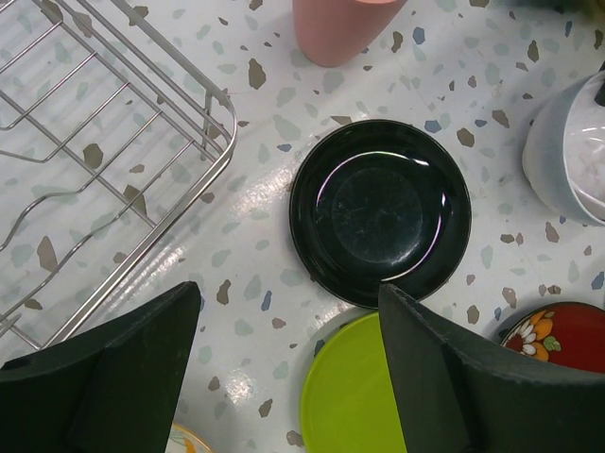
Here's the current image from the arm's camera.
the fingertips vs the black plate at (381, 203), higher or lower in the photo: Lower
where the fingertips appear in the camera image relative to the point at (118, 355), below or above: Above
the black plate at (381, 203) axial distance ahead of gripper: 140 mm
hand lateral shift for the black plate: Right: 70 mm
